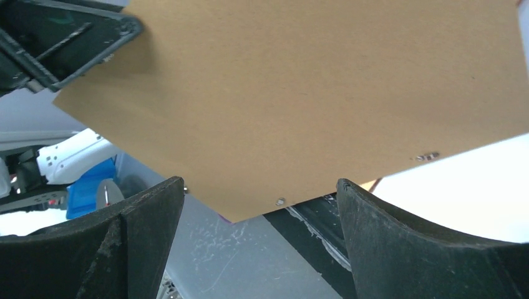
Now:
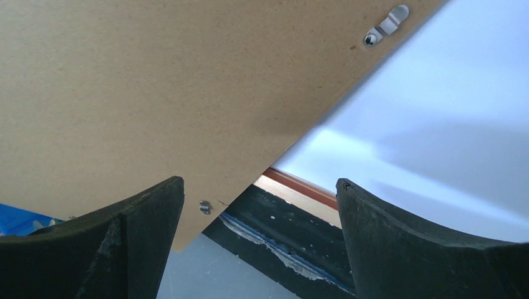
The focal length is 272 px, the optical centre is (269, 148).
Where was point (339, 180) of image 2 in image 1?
on the gripper
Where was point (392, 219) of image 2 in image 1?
on the gripper
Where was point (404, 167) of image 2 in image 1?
hidden
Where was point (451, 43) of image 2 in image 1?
out of view
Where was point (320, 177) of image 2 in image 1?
hidden
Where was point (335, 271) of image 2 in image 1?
out of view
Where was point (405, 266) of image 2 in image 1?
on the gripper
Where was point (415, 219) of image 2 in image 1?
on the gripper
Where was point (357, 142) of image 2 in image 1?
hidden
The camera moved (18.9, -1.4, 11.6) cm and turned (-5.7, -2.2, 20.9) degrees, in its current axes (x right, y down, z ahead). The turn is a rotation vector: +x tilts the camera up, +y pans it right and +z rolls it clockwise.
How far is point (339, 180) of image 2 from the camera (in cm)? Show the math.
Same point in image 1: it moves with the camera, so can't triangulate
Estimated depth ≈ 14.9 cm
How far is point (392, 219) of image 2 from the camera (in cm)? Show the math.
Same point in image 1: it moves with the camera, so can't triangulate
Estimated depth ≈ 8.6 cm
